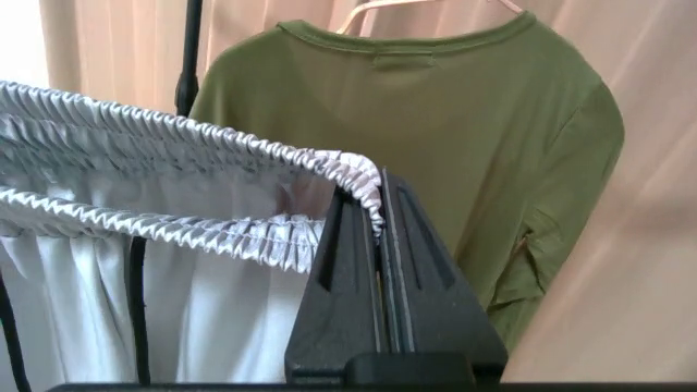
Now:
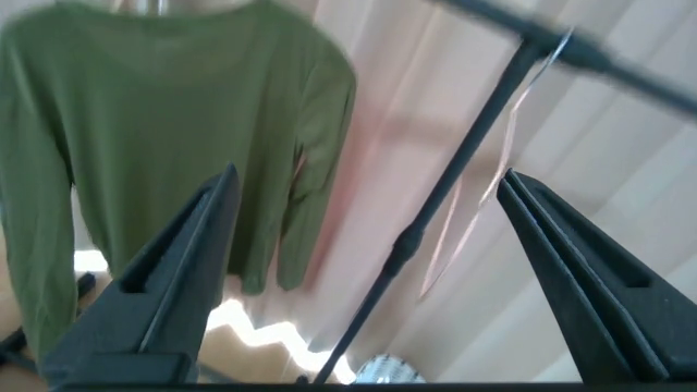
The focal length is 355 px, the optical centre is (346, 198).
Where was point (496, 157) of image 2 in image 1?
out of view
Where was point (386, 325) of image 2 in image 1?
out of view
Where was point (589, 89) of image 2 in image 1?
out of view
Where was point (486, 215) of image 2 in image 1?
out of view
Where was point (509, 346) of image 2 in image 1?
out of view
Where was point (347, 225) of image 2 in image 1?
[549, 352]
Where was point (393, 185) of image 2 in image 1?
[641, 303]
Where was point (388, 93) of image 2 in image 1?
[644, 164]
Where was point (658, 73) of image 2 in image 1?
out of view
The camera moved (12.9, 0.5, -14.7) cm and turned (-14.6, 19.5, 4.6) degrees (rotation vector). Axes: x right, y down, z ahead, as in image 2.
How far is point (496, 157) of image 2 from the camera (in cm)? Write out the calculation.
Match in image 1: out of view, so can't triangulate
Depth by eye ~ 69.2 cm
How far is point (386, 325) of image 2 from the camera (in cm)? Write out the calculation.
Match in image 1: out of view, so can't triangulate
Depth by eye ~ 105.0 cm
